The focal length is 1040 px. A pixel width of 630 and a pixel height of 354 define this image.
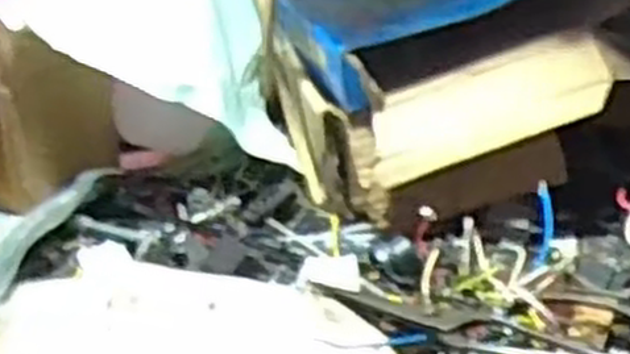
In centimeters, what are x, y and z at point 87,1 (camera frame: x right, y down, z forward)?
(-17.4, -13.4, 78.6)

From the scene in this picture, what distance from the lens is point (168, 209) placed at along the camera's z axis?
80.7cm

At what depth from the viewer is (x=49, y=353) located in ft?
2.139

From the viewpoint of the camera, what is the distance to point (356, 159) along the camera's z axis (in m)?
0.697

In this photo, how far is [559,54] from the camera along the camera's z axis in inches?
27.68

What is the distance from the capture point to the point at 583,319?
0.584m

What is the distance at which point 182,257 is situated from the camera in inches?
29.55

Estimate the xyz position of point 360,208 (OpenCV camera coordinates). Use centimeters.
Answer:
(3.1, 2.1, 71.4)

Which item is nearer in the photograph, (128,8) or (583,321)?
(583,321)

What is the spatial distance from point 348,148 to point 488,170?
9.4cm

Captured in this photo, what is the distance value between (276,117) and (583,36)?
0.938 ft

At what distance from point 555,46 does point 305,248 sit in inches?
8.58

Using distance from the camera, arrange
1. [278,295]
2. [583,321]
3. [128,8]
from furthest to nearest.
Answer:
[128,8] > [278,295] > [583,321]

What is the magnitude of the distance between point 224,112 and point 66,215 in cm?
14.1

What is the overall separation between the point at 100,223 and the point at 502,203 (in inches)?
12.13

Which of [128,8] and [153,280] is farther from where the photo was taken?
[128,8]

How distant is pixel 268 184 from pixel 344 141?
11.3cm

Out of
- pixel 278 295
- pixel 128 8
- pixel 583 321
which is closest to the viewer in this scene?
pixel 583 321

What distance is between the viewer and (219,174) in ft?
2.709

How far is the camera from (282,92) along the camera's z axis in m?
0.860

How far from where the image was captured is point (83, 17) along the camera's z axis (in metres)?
0.774

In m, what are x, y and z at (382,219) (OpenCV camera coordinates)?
(0.045, 0.028, 0.701)

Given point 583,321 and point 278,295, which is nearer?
point 583,321
